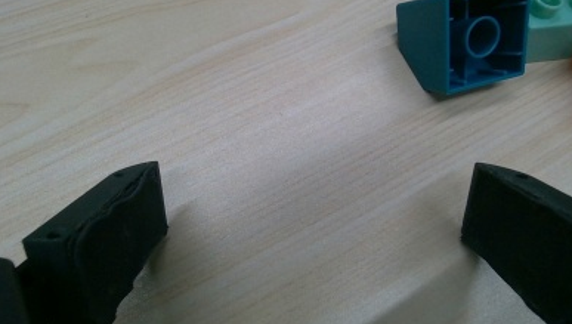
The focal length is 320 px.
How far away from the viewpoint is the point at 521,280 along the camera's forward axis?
70 millimetres

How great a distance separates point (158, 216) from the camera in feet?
0.272

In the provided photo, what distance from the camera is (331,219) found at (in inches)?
3.88

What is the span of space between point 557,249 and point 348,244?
0.160 feet

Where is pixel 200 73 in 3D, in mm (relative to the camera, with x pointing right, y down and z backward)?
(-33, -34, -124)

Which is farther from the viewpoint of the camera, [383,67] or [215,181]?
[383,67]

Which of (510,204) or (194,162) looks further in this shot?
(194,162)

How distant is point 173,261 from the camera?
0.093m

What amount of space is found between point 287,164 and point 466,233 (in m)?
0.058

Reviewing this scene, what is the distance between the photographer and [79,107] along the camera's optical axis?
0.117 m

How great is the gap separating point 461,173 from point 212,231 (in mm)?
82

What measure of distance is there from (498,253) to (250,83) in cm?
9.4

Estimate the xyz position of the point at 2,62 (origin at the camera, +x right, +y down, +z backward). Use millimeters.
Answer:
(-113, -40, -127)

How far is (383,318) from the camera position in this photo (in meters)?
0.087

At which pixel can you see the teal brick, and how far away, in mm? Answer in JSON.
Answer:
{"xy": [464, 37], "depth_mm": 106}

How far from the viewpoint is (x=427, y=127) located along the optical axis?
0.371 ft

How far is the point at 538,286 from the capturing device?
0.066 metres

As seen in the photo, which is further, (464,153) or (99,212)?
(464,153)
